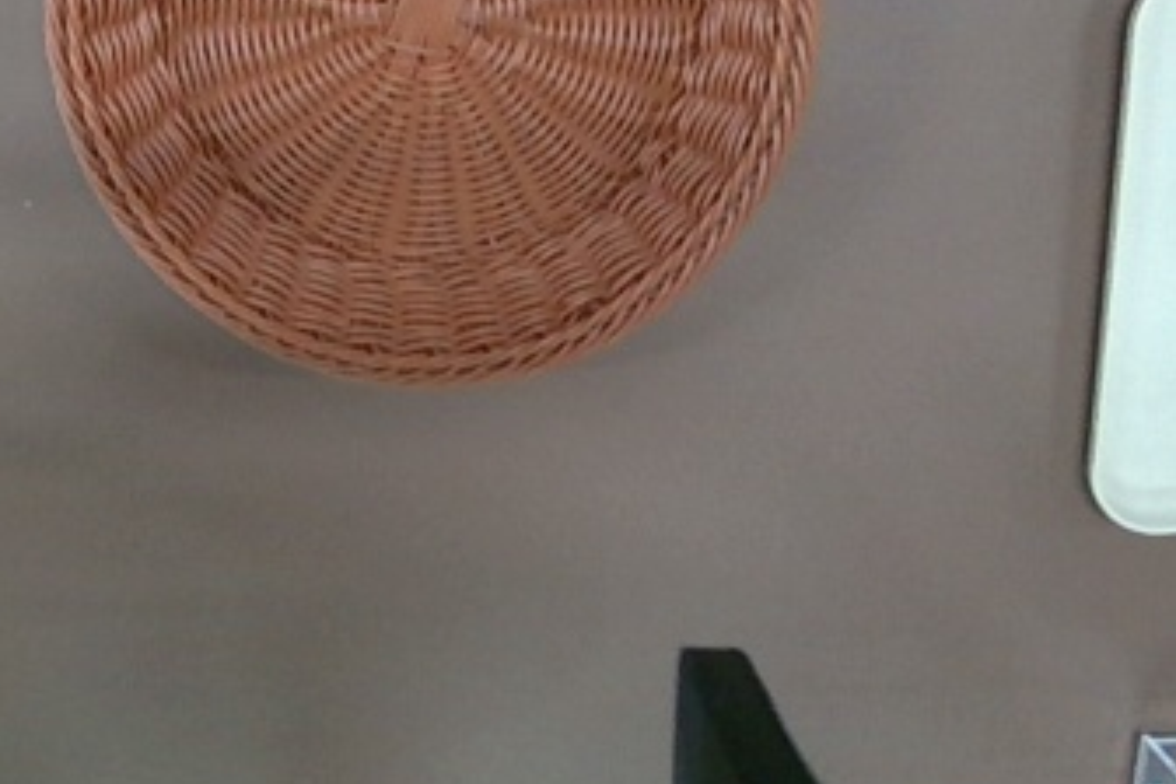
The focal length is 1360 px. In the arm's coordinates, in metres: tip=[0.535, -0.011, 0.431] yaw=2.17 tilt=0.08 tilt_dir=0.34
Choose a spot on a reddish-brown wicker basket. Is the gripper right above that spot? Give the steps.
Reddish-brown wicker basket: pixel (428, 22)
Spot straight below the gripper: (372, 116)
Gap right in the image ≈ 0.024 m
Gap up in the image ≈ 0.038 m
Image right, in the arm's axes = (cos(yaw), sin(yaw)) = (cos(2.17), sin(2.17)) = (-0.564, 0.826)
Image up, in the arm's axes = (-sin(yaw), cos(yaw)) = (-0.826, -0.564)
Move = gap right × image right + gap up × image up = 0.024 × (-0.564, 0.826) + 0.038 × (-0.826, -0.564) = (-0.045, -0.002) m
Target = tip + move = (0.535, -0.011) + (-0.045, -0.002) = (0.490, -0.013) m
Length of the move = √((-0.045)² + (-0.002)²) = 0.045 m
Lined up (within 0.02 m)? 0.045 ≥ 0.02, so no
